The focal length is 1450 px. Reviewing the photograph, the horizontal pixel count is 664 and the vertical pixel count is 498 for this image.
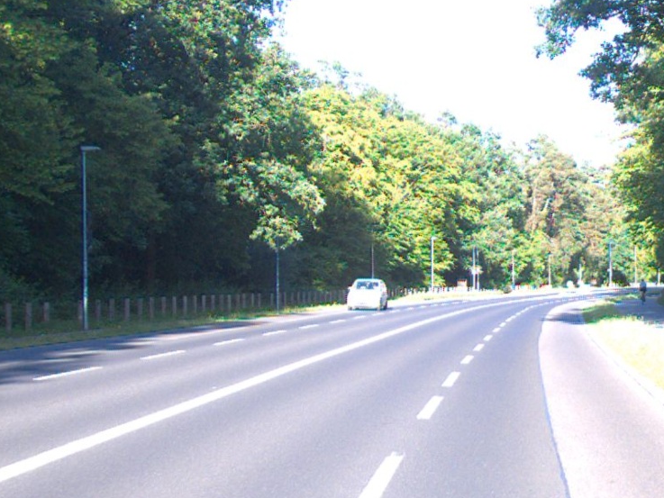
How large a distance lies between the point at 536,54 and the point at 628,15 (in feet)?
13.3

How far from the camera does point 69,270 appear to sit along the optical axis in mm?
49644

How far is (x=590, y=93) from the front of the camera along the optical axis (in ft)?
128

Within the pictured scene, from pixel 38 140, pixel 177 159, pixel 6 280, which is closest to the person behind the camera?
pixel 38 140

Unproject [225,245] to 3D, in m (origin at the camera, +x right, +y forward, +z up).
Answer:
(-5.11, 72.07, 0.18)

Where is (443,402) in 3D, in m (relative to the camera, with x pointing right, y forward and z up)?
(1.37, 17.80, -1.80)

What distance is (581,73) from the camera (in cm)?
3815

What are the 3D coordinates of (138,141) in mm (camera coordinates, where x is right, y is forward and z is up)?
(-6827, 53352, 3647)

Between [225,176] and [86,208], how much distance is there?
22.7 meters

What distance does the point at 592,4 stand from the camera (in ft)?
116

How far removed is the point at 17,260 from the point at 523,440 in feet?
121

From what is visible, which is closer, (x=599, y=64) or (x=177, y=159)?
(x=599, y=64)

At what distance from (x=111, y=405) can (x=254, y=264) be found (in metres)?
54.6

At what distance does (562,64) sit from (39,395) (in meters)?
20.9

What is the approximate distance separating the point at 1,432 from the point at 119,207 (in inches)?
1748

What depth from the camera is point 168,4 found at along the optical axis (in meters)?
57.8

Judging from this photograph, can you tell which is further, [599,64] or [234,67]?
[234,67]

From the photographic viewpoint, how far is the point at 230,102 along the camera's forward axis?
61373 mm

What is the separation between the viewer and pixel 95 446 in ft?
43.9

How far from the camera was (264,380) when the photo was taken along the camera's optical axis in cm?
2205

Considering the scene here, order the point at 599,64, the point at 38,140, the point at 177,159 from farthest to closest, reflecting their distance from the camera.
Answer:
the point at 177,159 → the point at 38,140 → the point at 599,64

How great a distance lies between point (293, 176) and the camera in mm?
66077
